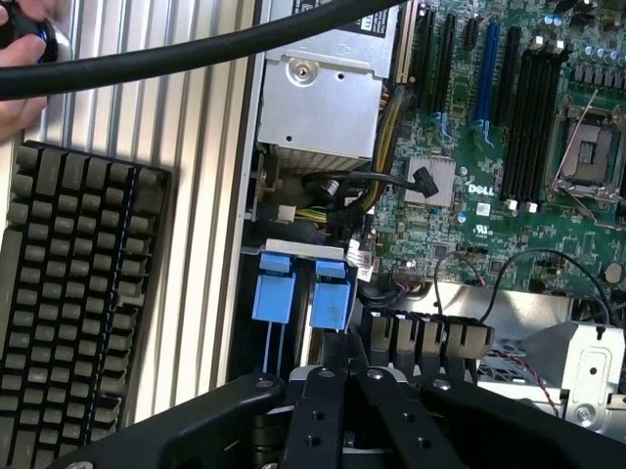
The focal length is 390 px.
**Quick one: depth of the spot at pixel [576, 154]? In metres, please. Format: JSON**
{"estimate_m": 0.372}

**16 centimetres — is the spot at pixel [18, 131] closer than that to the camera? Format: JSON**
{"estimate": false}

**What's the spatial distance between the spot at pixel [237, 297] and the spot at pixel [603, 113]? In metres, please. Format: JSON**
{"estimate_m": 0.393}

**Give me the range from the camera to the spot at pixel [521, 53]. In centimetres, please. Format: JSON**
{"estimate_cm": 36.1}

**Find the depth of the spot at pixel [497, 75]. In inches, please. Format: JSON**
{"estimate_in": 14.2}

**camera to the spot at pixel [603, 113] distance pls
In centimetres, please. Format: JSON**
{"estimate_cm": 37.1}

